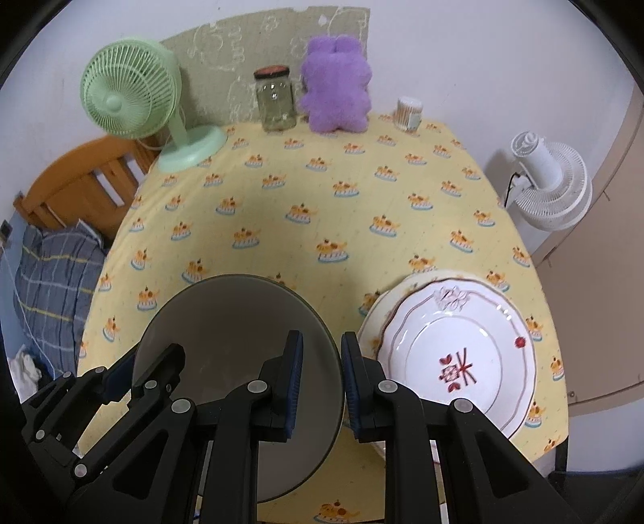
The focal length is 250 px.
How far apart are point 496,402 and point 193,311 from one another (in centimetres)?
27.8

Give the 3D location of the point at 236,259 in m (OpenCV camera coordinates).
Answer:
(-0.107, -0.021, 0.304)

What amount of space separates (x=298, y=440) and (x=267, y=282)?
87 mm

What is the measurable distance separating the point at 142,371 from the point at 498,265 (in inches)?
16.08

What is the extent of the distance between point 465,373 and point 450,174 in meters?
0.34

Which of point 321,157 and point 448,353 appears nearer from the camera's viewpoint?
point 448,353

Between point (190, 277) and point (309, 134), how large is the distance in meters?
0.36

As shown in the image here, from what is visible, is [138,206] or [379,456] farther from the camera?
[138,206]

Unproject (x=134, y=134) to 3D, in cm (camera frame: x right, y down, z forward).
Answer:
(-34.2, -26.0, 30.4)

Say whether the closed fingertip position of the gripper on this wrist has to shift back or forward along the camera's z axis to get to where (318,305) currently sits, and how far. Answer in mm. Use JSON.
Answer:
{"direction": "forward", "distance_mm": 142}

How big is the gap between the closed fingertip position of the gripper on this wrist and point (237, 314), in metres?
0.05

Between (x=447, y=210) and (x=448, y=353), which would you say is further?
(x=447, y=210)

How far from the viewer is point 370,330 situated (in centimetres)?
21.3

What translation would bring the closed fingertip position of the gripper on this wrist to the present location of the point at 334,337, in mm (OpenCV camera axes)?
(14, 27, 123)

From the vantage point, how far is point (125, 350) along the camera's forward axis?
243mm

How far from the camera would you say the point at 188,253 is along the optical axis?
1.027ft

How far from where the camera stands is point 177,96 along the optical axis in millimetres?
274

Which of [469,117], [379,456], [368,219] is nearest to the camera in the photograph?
[379,456]

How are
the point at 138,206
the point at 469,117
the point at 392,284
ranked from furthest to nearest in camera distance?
1. the point at 469,117
2. the point at 138,206
3. the point at 392,284

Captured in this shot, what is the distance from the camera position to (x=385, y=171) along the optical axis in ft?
1.25

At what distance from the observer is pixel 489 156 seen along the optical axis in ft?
1.90

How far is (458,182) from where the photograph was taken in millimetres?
370

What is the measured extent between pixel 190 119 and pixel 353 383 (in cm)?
67.5

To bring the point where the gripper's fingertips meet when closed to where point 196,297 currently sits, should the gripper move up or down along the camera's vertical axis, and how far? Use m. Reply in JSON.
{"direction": "up", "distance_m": 0.023}

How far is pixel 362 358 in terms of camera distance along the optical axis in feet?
0.32

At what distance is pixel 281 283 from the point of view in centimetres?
28.6

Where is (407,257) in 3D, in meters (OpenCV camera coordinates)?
(0.109, -0.023, 0.296)
